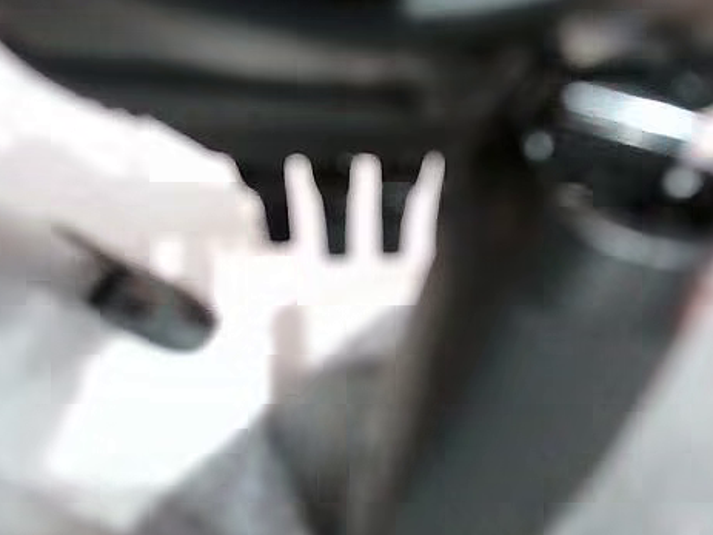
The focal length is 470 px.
Q: Check which of the spot at (378,447) and the spot at (507,191) is farther from the camera.
A: spot at (378,447)
Q: What's the depth of the spot at (302,108) in this frame in cm? Leave out the unit.
A: 5.6
Q: Estimate the camera's range to the spot at (712,227). (Unit: cm) Leave out the unit.
A: 4.7
Q: I'd like the distance from the camera to the spot at (527,218). (Unit: cm) Leave out the unit.
A: 4.9
Q: How far away does the spot at (415,114) sit from the point where this was shot in cm? Leave out the unit.
A: 5.7
